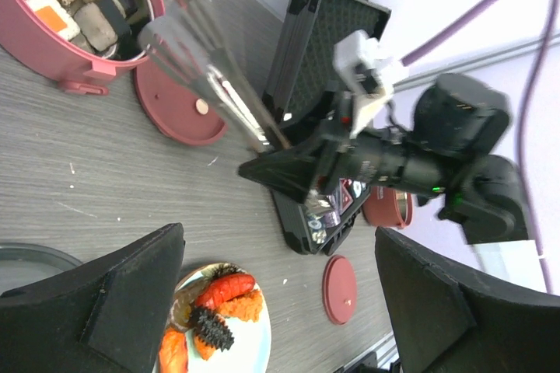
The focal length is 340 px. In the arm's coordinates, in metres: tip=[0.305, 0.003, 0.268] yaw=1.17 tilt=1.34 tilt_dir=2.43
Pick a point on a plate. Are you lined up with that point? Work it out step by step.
Plate: pixel (246, 357)
Going straight down, the gripper lands at: (60, 259)
Gap right in the image ≈ 0.261 m
Gap up in the image ≈ -0.110 m
Image right, in the arm's axes = (cos(yaw), sin(yaw)) = (cos(1.17), sin(1.17)) = (0.390, 0.921)
Image up, in the arm's axes = (-sin(yaw), cos(yaw)) = (-0.921, 0.390)
Move = gap right × image right + gap up × image up = 0.261 × (0.390, 0.921) + (-0.110) × (-0.921, 0.390) = (0.203, 0.197) m
Goal = tip + move = (0.305, 0.003) + (0.203, 0.197) = (0.508, 0.200) m
Length of the move = √(0.203² + 0.197²) = 0.283 m
Lined up (within 0.02 m)? 0.283 ≥ 0.02, so no
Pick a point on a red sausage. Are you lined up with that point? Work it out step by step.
Red sausage: pixel (232, 285)
Going straight down, the gripper lands at: (60, 259)
Gap right in the image ≈ 0.193 m
Gap up in the image ≈ -0.016 m
Image right, in the arm's axes = (cos(yaw), sin(yaw)) = (cos(1.17), sin(1.17)) = (0.390, 0.921)
Image up, in the arm's axes = (-sin(yaw), cos(yaw)) = (-0.921, 0.390)
Move = gap right × image right + gap up × image up = 0.193 × (0.390, 0.921) + (-0.016) × (-0.921, 0.390) = (0.090, 0.172) m
Goal = tip + move = (0.305, 0.003) + (0.090, 0.172) = (0.395, 0.175) m
Length of the move = √(0.090² + 0.172²) = 0.194 m
Lined up (within 0.02 m)? 0.194 ≥ 0.02, so no
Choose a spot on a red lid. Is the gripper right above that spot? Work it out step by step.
Red lid: pixel (195, 127)
Going straight down, the gripper lands at: (60, 259)
Gap right in the image ≈ 0.134 m
Gap up in the image ≈ 0.185 m
Image right, in the arm's axes = (cos(yaw), sin(yaw)) = (cos(1.17), sin(1.17)) = (0.390, 0.921)
Image up, in the arm's axes = (-sin(yaw), cos(yaw)) = (-0.921, 0.390)
Move = gap right × image right + gap up × image up = 0.134 × (0.390, 0.921) + 0.185 × (-0.921, 0.390) = (-0.118, 0.196) m
Goal = tip + move = (0.305, 0.003) + (-0.118, 0.196) = (0.187, 0.199) m
Length of the move = √((-0.118)² + 0.196²) = 0.229 m
Lined up (within 0.02 m)? 0.229 ≥ 0.02, so no
